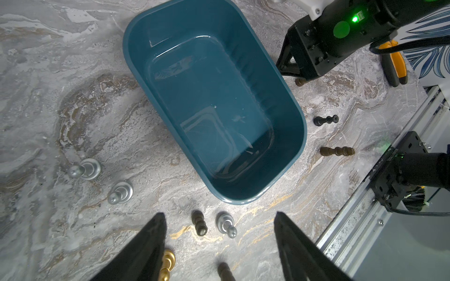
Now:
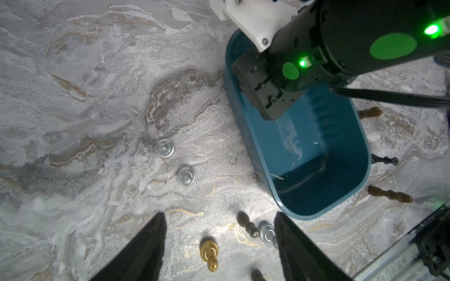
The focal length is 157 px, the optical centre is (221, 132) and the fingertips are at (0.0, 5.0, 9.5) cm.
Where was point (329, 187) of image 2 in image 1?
[275, 161]
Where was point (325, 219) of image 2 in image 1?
[284, 191]
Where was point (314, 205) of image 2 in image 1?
[262, 182]
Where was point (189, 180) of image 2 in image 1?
[120, 197]
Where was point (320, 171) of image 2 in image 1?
[269, 147]
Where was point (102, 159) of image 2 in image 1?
[12, 202]
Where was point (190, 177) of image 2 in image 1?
[125, 192]
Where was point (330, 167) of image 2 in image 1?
[277, 140]
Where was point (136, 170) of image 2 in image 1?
[59, 202]
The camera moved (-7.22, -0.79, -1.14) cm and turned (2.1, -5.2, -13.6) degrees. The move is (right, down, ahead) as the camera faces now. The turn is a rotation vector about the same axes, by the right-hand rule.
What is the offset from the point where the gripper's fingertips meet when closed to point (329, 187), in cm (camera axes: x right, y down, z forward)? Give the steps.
Match in image 1: (275, 161)
Lens distortion: small
Without the rotation = (275, 161) rotated by (-2.1, 5.2, 13.6) degrees = (282, 182)
Disparity in x = 282 − 329 = -47 px
Pixels from centre = 282 − 221 = 61 px
Depth = (focal length × move right − pixels from centre × move ahead) ÷ disparity = (157 × (-7.22) − 61 × (-1.14)) ÷ (-47) = (-1133.54 − (-69.54)) ÷ (-47) = -1064 ÷ (-47) = 22.6 cm
Right of the camera ≈ 15.6 cm
Down from the camera ≈ 7.4 cm
Offset = (right, down, depth) − fingertips = (15.6, 7.4, 22.6) − (0.0, 5.0, 9.5) = (15.6, 2.4, 13.1) cm
Between the fingers? no
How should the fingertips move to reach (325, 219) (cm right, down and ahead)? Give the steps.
Match in image 1: (284, 191)
Lens distortion: small
Without the rotation = (284, 191) rotated by (-2.1, 5.2, 13.6) degrees = (285, 216)
Disparity in x = 285 − 325 = -40 px
Pixels from centre = 285 − 221 = 64 px
Depth = (focal length × move right − pixels from centre × move ahead) ÷ disparity = (157 × (-7.22) − 64 × (-1.14)) ÷ (-40) = (-1133.54 − (-72.96)) ÷ (-40) = -1060.58 ÷ (-40) = 26.5 cm
Right of the camera ≈ 17.6 cm
Down from the camera ≈ 13.8 cm
Offset = (right, down, depth) − fingertips = (17.6, 13.8, 26.5) − (0.0, 5.0, 9.5) = (17.6, 8.8, 17.0) cm
Between the fingers? no
